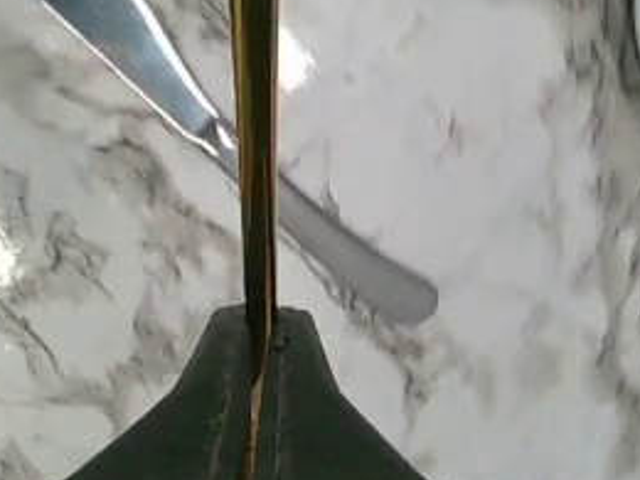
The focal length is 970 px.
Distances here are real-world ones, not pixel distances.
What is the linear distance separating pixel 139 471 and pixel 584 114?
0.293 meters

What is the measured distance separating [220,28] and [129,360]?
4.74 inches

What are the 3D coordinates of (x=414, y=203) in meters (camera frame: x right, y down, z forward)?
(0.033, -0.013, 0.344)

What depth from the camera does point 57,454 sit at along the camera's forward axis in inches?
13.61

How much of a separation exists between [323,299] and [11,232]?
11.1 centimetres

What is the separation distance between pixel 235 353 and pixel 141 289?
0.213 metres

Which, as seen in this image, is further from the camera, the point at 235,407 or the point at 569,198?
the point at 569,198

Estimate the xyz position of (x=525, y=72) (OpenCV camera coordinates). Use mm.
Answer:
(71, -58, 334)

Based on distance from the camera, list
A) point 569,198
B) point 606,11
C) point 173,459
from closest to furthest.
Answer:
point 173,459 → point 606,11 → point 569,198

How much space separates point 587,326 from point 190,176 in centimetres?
17.6

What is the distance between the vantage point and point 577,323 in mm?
389

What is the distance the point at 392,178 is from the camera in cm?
33.7

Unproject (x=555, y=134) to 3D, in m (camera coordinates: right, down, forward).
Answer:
(0.084, -0.038, 0.348)

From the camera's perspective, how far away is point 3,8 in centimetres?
27.7

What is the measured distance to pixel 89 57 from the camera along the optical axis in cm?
28.9

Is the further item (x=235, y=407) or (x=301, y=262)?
(x=301, y=262)

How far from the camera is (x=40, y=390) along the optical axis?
1.092ft

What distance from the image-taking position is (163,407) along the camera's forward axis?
0.103m

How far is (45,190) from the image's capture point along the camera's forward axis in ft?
0.995

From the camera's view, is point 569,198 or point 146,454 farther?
point 569,198

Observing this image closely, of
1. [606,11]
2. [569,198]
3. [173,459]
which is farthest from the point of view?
[569,198]

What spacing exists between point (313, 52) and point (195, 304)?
0.096 meters

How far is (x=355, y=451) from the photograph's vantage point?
0.294 ft
